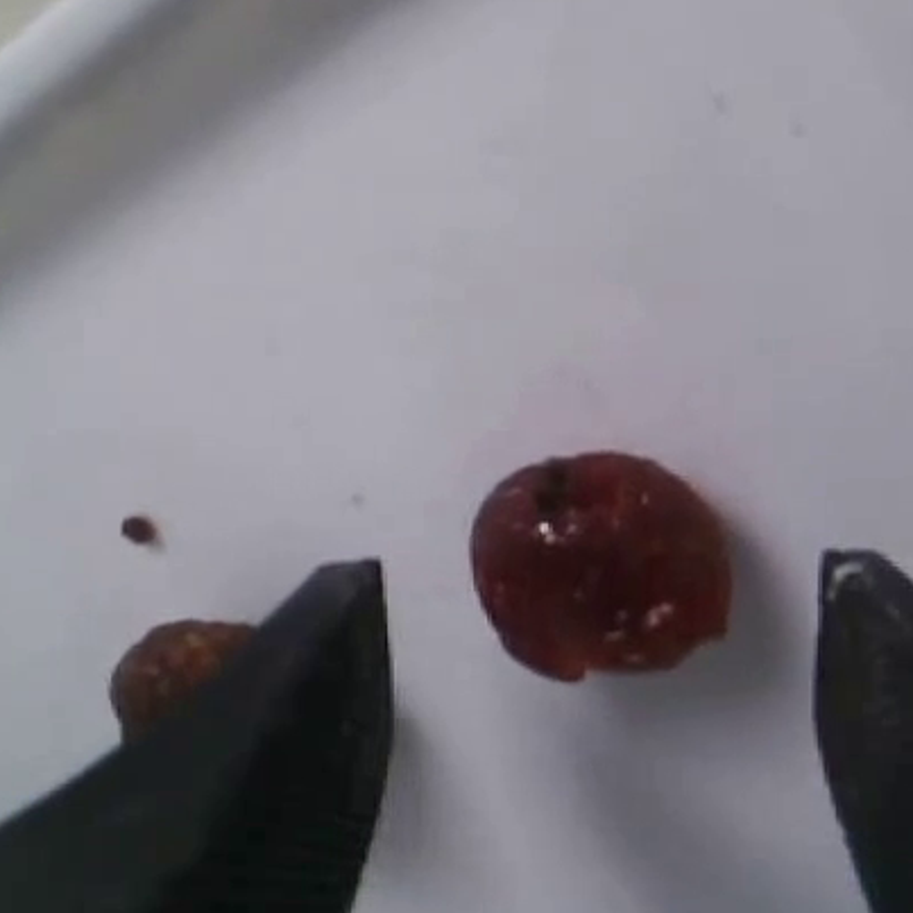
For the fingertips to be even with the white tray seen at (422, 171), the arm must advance 2.5 cm.
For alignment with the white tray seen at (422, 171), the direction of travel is left.
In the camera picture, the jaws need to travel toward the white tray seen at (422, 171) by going up.
